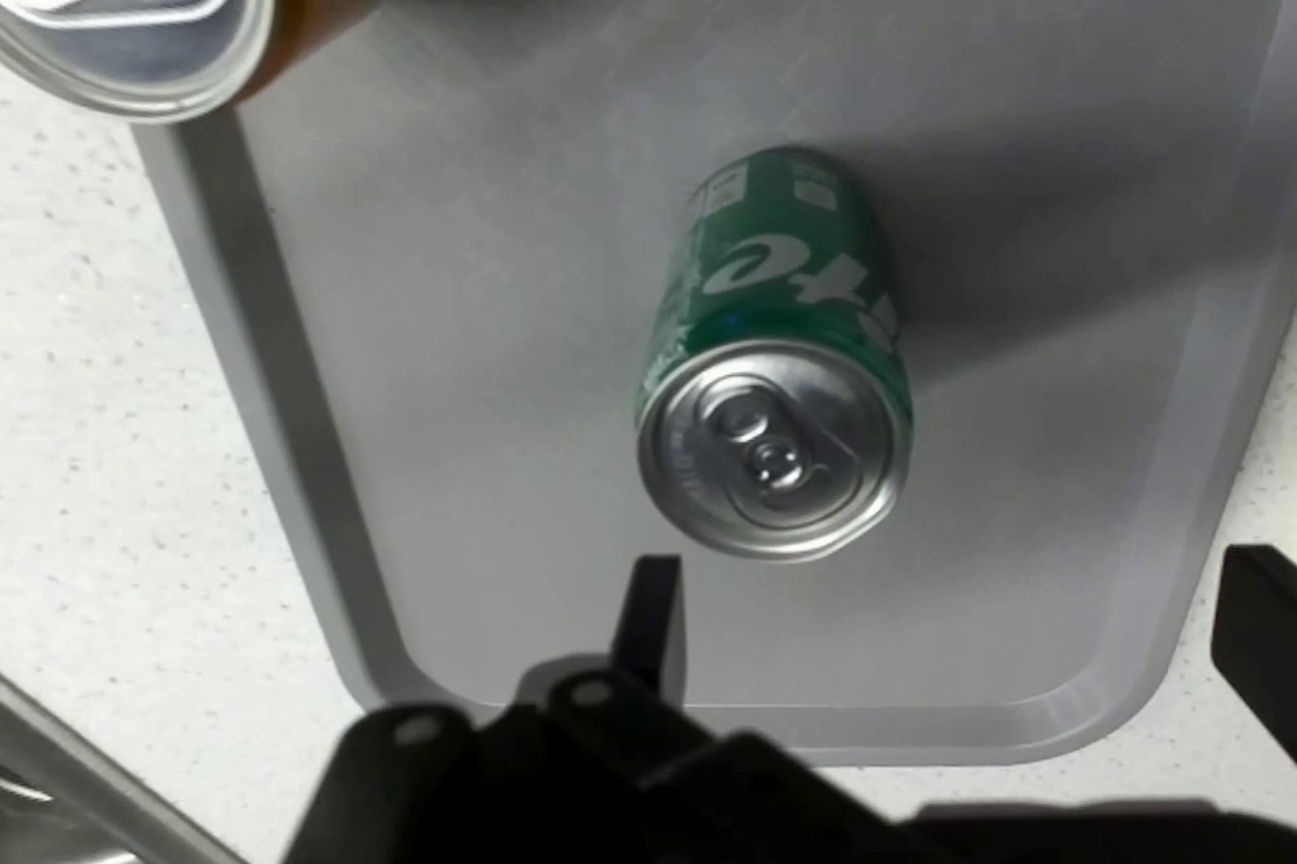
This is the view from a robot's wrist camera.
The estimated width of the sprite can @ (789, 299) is 4.9 cm.
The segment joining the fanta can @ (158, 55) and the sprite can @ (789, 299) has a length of 11.0 cm.
